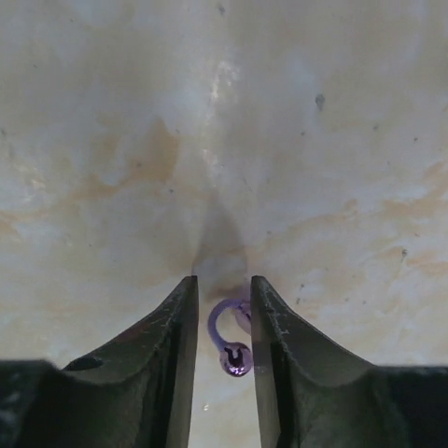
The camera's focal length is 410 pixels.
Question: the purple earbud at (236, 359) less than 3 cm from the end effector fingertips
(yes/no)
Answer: no

